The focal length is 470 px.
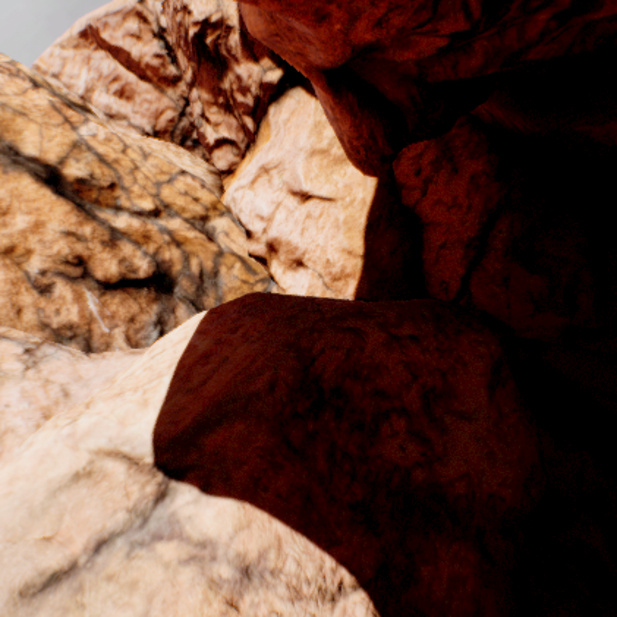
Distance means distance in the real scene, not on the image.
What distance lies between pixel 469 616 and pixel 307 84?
2132cm

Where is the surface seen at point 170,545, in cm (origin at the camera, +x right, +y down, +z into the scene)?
(-70, 120, 242)

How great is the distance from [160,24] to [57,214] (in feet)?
66.9

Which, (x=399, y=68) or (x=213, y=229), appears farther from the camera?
(x=213, y=229)

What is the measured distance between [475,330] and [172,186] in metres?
18.1

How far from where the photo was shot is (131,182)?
60.7ft

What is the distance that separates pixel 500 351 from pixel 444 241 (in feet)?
45.5

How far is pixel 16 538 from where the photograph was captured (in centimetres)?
249

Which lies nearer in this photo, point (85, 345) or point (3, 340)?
point (3, 340)

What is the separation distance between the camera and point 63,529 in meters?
2.57

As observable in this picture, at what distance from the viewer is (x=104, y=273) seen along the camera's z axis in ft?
52.8

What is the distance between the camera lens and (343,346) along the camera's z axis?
133 inches

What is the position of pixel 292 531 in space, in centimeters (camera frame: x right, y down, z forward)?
(-9, 128, 278)

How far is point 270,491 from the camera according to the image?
277cm

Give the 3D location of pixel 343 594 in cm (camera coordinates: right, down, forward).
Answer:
(21, 169, 287)

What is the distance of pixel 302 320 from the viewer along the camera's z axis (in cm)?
343

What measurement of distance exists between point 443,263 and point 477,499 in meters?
14.7

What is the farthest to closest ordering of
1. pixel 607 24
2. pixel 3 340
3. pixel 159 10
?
1. pixel 159 10
2. pixel 3 340
3. pixel 607 24

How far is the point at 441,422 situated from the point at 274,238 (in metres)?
16.7

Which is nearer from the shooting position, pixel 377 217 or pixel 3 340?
pixel 3 340

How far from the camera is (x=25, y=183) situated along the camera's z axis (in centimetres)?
1553

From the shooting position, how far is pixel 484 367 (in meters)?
4.16

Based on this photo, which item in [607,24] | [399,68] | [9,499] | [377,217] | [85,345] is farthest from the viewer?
[377,217]
